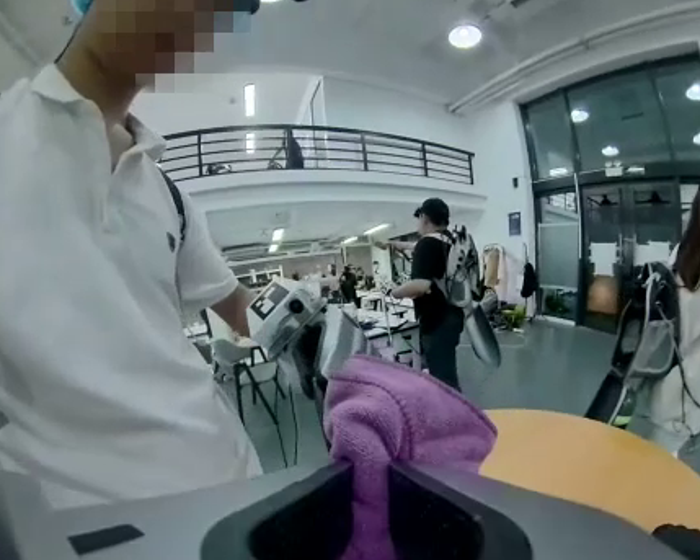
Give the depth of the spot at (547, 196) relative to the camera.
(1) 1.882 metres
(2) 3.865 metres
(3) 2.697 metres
2
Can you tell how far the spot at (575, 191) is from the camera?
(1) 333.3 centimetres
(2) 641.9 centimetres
1
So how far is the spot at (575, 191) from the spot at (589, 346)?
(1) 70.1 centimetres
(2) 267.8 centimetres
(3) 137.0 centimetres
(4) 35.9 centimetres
2
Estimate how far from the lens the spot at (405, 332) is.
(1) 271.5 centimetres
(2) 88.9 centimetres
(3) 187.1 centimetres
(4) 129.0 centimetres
3
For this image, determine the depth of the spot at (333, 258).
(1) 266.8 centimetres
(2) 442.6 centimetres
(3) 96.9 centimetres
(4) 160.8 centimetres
2
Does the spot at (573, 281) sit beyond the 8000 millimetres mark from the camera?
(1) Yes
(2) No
2
